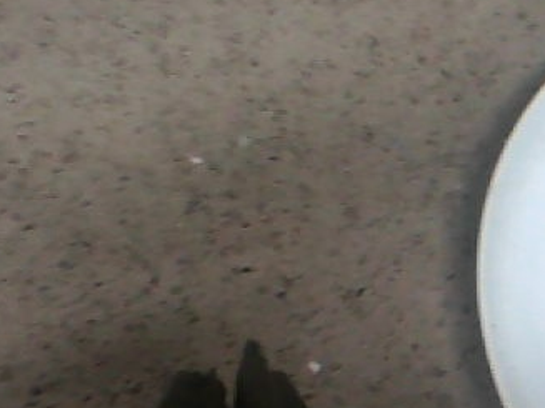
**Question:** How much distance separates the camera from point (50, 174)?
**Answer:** Point (50, 174) sits about 241mm away.

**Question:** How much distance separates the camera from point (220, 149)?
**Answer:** Point (220, 149) sits about 246mm away.

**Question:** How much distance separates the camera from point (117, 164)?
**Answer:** Point (117, 164) sits about 243mm away.

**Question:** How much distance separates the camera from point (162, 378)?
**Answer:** Point (162, 378) sits about 226mm away.

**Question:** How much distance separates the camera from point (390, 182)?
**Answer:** Point (390, 182) sits about 245mm away.

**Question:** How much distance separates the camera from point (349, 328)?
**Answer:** Point (349, 328) sits about 233mm away.

